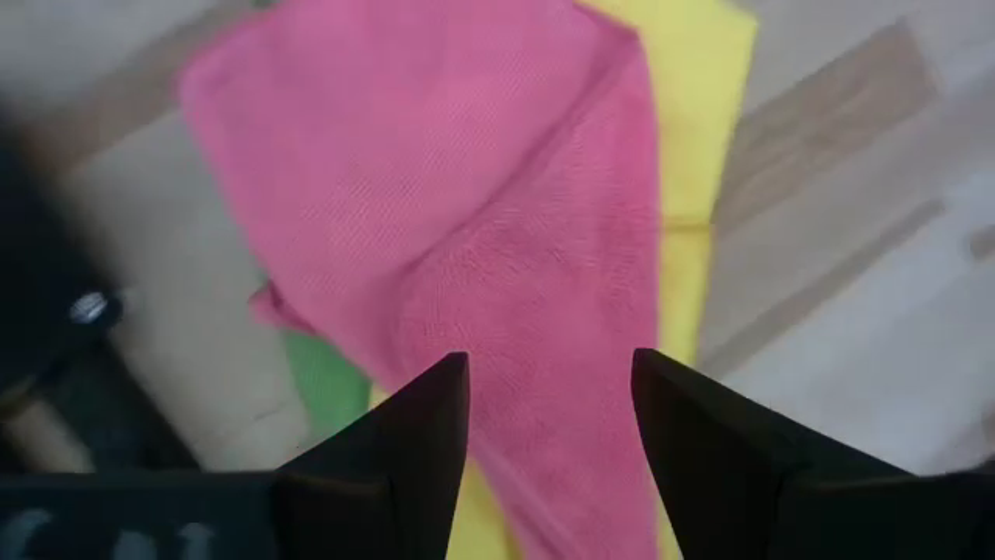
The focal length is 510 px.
gap fingertips the pink towel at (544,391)	9.7 centimetres
